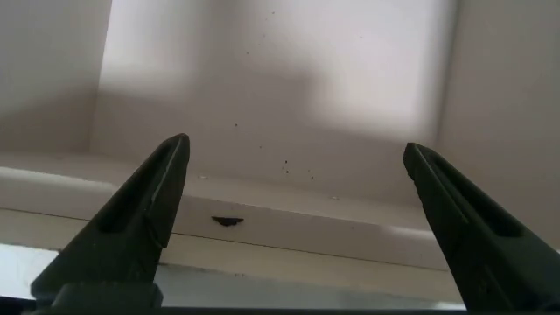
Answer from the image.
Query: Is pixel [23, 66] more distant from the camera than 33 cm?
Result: No.
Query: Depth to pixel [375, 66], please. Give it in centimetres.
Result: 28.7 cm.
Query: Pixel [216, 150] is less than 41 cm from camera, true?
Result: Yes.
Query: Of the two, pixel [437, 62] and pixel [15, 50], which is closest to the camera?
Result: Pixel [15, 50].
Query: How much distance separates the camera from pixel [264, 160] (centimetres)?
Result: 28.5 cm.
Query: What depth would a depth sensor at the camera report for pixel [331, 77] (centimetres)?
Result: 28.5 cm.
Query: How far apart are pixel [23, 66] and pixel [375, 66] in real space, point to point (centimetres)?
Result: 29.1 cm.
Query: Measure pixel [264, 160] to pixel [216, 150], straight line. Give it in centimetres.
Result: 4.8 cm.
